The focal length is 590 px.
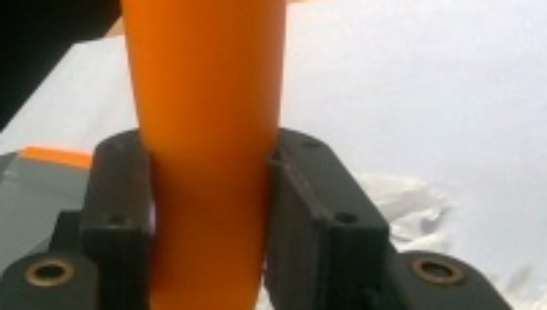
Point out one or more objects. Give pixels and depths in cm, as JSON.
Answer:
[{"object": "handle", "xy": [197, 25], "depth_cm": 8.4}]

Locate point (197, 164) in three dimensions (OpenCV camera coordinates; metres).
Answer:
(-0.012, 0.001, 0.092)

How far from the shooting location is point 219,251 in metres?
0.10

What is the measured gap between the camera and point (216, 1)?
8.3 centimetres

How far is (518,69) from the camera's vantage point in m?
0.30

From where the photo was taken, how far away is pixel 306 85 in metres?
0.37

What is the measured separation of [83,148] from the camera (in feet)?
1.48

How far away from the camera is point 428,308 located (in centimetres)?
6.9

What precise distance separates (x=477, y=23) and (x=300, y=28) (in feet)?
0.40

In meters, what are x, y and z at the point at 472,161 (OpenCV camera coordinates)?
(0.083, 0.003, 0.276)

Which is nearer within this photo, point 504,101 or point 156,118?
point 156,118

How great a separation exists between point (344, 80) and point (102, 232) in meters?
0.30

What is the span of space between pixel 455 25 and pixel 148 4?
288 mm

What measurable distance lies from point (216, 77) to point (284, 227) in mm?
25

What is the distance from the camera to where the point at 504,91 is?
0.30 m

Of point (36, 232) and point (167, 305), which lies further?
point (36, 232)

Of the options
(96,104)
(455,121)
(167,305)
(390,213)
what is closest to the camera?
(167,305)

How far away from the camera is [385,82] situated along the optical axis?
13.35 inches
